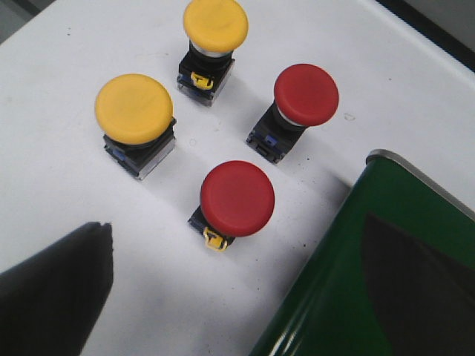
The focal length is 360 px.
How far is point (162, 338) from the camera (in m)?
0.222
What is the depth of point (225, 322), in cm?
23.0
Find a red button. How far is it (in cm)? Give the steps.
Pixel: (238, 199)
Endpoints: (237, 161), (237, 236)
Apparent size = 236 - 161 = 75 px
True size ≈ 3.8 cm
Distance from the camera = focal length × true size / apparent size = 360 × 3.8 / 75 = 18.2 cm
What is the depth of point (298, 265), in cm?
24.8
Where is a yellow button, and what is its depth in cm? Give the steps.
Pixel: (134, 107)
Endpoints: (96, 109), (172, 109)
Apparent size = 172 - 96 = 76 px
True size ≈ 3.7 cm
Distance from the camera = focal length × true size / apparent size = 360 × 3.7 / 76 = 17.5 cm
